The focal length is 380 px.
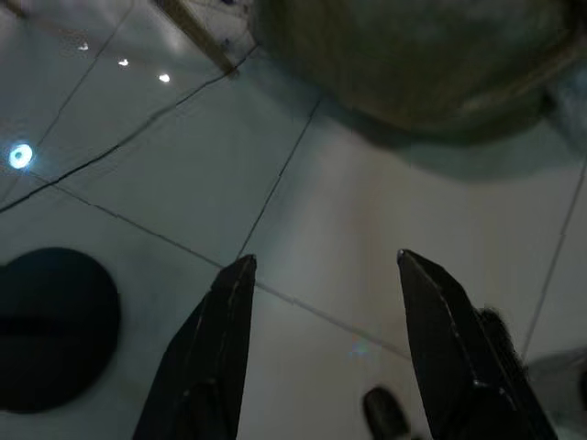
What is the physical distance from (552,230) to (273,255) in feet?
1.882

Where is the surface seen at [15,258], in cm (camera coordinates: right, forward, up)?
(-62.9, 81.8, -8.8)

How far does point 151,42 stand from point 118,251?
50.8cm

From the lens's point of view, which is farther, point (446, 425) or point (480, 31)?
point (480, 31)

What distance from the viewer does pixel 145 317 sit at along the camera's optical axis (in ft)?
2.578

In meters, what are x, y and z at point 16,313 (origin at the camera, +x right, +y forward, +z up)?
(-0.611, 0.798, -0.206)

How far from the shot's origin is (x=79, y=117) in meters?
0.870

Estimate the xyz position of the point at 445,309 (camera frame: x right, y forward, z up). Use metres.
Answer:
(0.032, 0.081, -0.020)

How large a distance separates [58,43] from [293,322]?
89.8 cm

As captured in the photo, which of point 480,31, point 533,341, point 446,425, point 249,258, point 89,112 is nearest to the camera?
point 446,425

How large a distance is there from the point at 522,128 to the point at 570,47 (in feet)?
1.138

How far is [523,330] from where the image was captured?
2.204ft

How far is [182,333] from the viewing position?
0.080m

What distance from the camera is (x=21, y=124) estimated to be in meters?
0.885

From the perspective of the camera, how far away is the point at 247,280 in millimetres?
97

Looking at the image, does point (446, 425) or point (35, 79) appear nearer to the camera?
point (446, 425)

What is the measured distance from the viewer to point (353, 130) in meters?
0.831

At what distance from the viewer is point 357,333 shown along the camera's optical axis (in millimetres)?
693

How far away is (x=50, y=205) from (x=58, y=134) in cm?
17.3

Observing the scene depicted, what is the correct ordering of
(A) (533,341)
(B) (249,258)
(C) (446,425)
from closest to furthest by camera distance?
(C) (446,425)
(B) (249,258)
(A) (533,341)

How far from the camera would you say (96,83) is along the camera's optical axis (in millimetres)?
885

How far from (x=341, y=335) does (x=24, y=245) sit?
72.9 centimetres

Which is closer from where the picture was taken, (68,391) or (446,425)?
(446,425)
